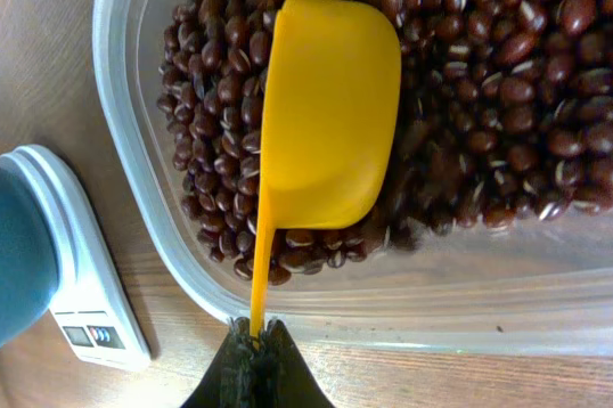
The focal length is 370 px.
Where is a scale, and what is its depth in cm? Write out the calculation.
Location: (91, 311)
Edge pixels: (25, 146), (114, 366)
Size in the image = sqrt((114 - 25)^2 + (366 - 146)^2) = 237 px
Real size: about 21.5 cm
Distance = focal length * real size / size in the image = 370 * 21.5 / 237 = 33.6 cm
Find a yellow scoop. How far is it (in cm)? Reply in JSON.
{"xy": [332, 89], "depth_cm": 8.7}
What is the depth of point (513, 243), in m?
0.123
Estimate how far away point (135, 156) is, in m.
0.121
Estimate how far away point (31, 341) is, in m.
0.596
